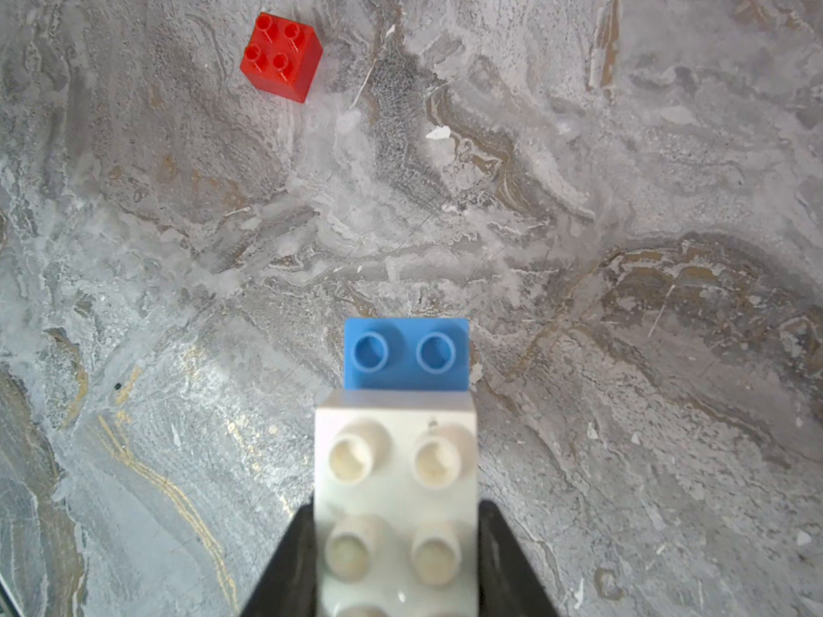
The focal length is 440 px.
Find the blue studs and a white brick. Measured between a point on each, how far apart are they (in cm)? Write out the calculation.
Blue studs: pixel (405, 354), depth ≈ 10.5 cm
White brick: pixel (395, 538), depth ≈ 8.2 cm
Difference across the image ≈ 2.8 cm
Depth difference = 10.5 - 8.2 = 2.3 cm
Total distance = √(difference across the image² + depth difference²) = √(2.8² + 2.3²) = 3.6 cm
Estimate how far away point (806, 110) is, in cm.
21.4
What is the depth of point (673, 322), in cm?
21.2
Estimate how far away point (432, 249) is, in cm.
23.1
